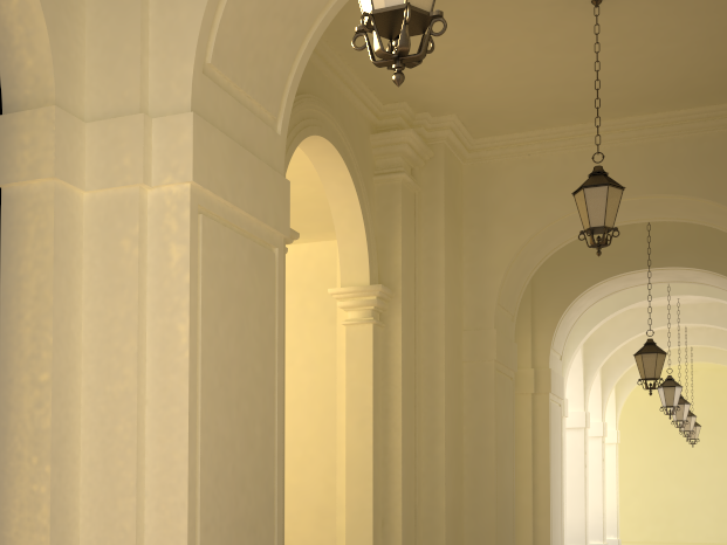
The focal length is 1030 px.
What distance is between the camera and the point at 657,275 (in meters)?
18.7

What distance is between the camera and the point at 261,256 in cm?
723

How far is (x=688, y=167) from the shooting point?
13.9 metres

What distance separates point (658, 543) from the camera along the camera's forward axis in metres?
36.7

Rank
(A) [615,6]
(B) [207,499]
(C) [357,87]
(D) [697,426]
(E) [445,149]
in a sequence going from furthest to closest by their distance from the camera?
1. (D) [697,426]
2. (E) [445,149]
3. (C) [357,87]
4. (A) [615,6]
5. (B) [207,499]

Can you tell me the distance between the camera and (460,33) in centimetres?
1157

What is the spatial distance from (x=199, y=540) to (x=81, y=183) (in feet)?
7.61

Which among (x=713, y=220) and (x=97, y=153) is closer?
(x=97, y=153)

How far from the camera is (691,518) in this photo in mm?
37672

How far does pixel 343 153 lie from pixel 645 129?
4.33 m

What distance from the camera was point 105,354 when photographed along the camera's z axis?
6.19 metres

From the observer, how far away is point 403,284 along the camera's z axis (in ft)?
42.7

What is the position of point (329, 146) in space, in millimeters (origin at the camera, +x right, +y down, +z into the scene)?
(-390, -1362, 11798)

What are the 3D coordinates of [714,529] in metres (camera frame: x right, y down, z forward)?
(12.78, 9.33, 37.35)

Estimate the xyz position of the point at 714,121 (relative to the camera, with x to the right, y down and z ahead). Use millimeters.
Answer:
(4363, -1822, 13773)

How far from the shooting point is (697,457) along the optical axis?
125 ft

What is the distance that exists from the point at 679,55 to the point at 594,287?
691 cm

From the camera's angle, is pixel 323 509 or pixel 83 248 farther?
pixel 323 509

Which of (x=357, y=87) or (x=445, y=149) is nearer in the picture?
(x=357, y=87)

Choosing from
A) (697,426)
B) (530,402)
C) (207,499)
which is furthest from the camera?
(697,426)

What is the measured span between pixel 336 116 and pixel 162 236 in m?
5.95

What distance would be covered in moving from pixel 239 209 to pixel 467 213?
321 inches

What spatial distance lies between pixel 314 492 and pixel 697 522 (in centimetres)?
2301
